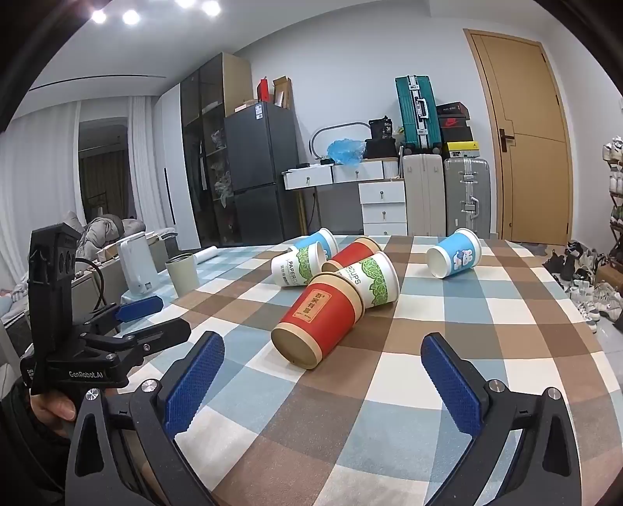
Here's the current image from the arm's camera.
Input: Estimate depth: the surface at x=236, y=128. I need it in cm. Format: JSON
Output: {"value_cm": 192.9}
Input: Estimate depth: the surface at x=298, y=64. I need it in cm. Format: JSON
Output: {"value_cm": 184.4}
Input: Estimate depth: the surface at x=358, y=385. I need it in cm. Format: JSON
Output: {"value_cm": 19.6}
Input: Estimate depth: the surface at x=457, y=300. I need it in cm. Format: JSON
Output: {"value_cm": 29.7}
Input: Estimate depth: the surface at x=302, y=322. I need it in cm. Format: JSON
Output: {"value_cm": 21.6}
